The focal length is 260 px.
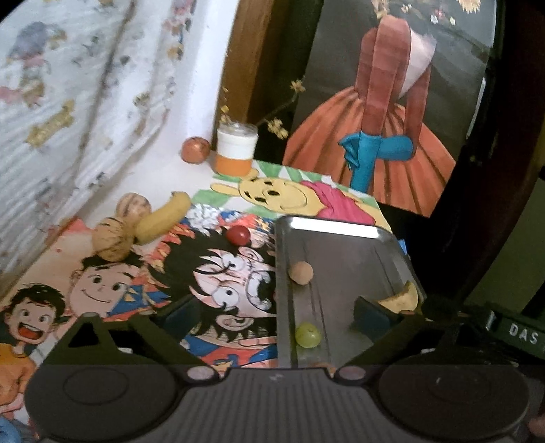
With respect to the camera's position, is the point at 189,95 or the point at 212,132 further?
the point at 212,132

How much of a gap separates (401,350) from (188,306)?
99 millimetres

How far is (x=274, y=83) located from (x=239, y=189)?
1.410 ft

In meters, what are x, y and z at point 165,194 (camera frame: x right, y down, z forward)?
(-0.188, -0.049, 0.425)

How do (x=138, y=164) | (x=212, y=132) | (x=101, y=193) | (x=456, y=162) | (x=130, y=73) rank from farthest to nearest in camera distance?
(x=456, y=162) > (x=212, y=132) > (x=138, y=164) > (x=101, y=193) > (x=130, y=73)

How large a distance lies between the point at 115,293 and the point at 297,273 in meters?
0.208

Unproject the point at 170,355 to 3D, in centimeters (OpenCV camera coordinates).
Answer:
(-3.0, 3.9, 6.4)

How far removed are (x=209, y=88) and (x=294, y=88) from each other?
248 millimetres

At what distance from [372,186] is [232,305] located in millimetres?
732

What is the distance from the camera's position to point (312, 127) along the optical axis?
77.5 cm

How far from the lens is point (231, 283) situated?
0.936 feet

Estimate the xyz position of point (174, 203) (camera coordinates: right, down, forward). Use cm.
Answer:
(-13.8, -2.6, 34.7)

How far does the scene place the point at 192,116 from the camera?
58.2cm

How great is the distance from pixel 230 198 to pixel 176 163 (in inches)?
7.34

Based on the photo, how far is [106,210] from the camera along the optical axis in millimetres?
338

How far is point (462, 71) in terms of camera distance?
58.1 cm

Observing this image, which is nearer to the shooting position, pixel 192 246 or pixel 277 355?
pixel 277 355

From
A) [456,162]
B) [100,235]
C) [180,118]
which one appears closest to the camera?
[100,235]

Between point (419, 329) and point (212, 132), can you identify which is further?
point (212, 132)

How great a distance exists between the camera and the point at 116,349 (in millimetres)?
61

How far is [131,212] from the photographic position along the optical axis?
298 millimetres

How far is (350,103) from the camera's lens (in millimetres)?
719

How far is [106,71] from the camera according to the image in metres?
0.234
